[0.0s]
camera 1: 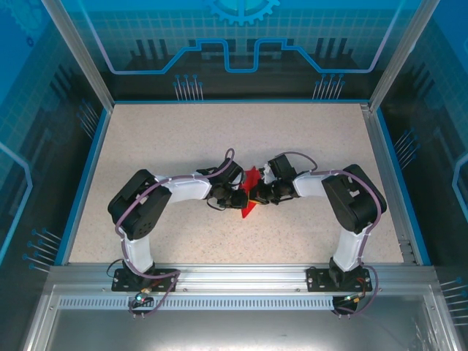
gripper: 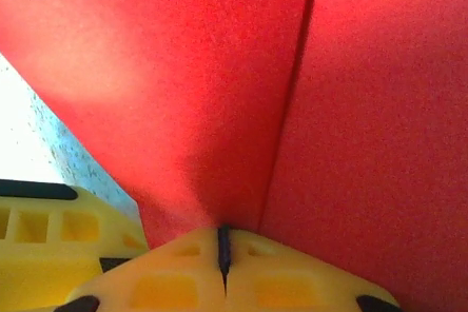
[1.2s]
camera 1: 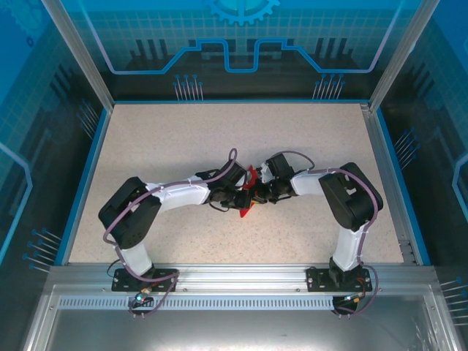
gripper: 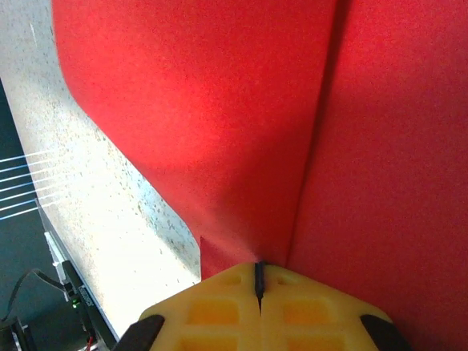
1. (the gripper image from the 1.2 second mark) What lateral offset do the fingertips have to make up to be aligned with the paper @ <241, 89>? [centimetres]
0.5 centimeters left.
